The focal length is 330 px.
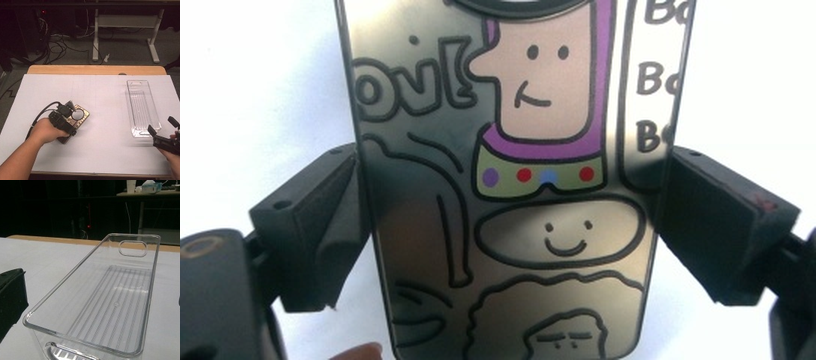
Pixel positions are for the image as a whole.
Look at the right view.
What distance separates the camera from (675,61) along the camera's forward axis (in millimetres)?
67

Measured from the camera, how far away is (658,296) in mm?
140

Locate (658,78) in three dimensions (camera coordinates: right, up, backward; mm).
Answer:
(34, 21, -68)

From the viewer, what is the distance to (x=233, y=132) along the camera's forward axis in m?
0.111

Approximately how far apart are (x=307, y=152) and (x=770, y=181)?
0.184 meters

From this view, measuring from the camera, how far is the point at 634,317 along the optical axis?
8.7cm

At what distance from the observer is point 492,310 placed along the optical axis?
0.269ft

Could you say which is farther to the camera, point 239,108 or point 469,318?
point 239,108

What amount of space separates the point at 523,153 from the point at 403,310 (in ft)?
0.163

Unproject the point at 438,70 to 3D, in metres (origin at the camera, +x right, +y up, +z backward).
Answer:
(-0.011, 0.021, -0.064)

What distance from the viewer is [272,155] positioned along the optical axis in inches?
4.48

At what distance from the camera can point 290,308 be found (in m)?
0.067

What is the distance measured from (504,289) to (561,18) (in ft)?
0.202

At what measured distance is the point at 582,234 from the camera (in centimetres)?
7.7

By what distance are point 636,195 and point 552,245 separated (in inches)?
0.90

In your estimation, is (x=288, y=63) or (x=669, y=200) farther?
(x=288, y=63)
